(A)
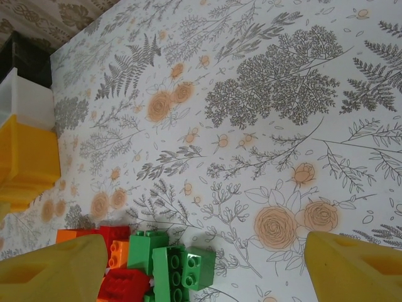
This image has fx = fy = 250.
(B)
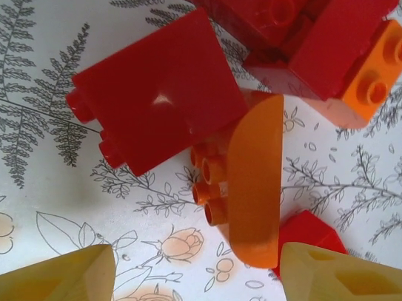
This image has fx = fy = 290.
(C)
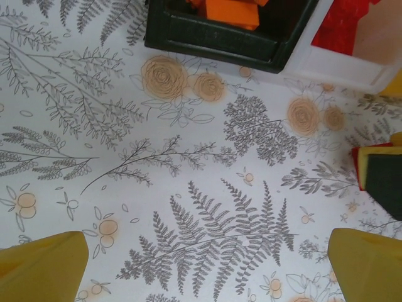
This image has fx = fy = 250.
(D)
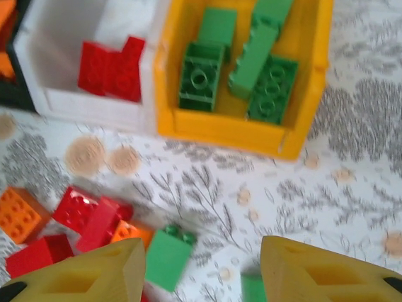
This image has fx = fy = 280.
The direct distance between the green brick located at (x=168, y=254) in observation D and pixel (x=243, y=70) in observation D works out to 165 mm.
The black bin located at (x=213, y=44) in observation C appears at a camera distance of 192 mm.
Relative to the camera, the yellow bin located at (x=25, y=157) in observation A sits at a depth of 396 mm.
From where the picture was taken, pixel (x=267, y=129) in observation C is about 239 mm away.
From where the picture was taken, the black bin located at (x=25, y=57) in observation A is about 521 mm away.
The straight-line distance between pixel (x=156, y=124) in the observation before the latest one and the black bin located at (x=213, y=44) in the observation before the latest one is 78 mm.
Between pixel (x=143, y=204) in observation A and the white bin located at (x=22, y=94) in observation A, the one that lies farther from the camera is the white bin located at (x=22, y=94) in observation A.
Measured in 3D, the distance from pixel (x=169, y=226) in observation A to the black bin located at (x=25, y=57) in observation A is 503 mm.
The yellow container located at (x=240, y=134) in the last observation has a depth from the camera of 221 mm.
